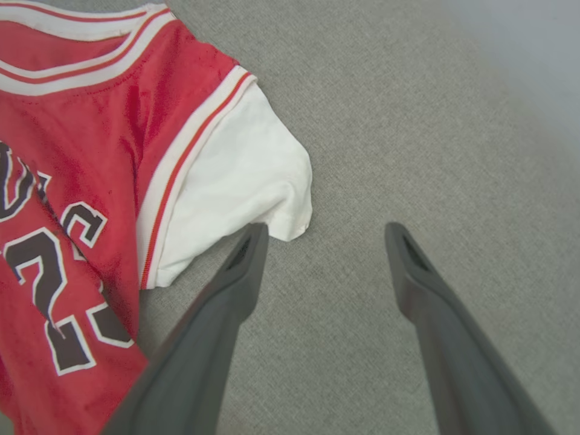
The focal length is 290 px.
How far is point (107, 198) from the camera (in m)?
0.175
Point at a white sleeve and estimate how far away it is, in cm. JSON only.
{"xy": [248, 179], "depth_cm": 19.9}
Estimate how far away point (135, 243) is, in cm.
17.2
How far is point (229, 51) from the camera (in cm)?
21.8
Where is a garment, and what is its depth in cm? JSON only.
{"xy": [130, 153], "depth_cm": 18.4}
